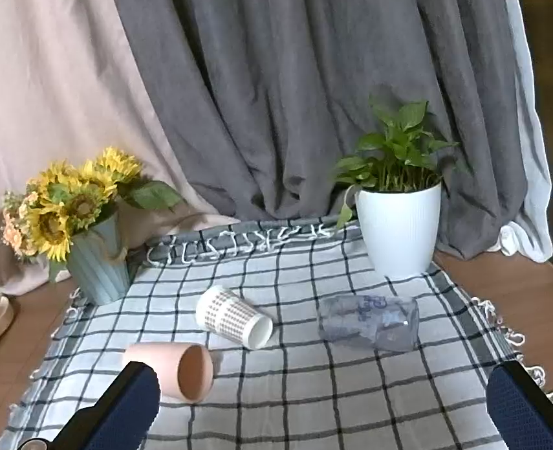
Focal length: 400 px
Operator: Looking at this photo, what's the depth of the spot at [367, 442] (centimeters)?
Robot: about 35.8 cm
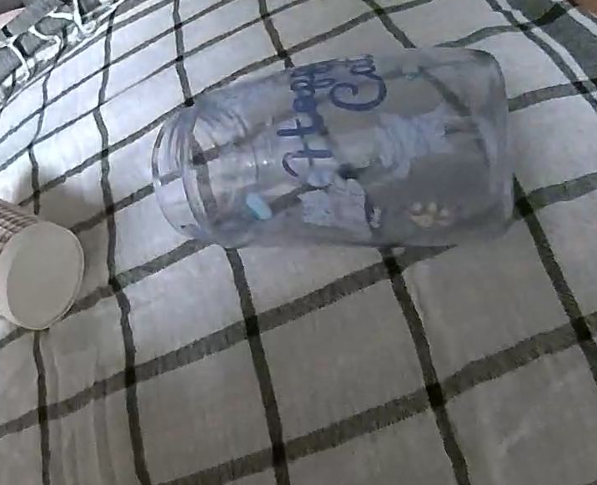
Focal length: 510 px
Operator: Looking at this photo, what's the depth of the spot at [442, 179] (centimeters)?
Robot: about 14.5 cm
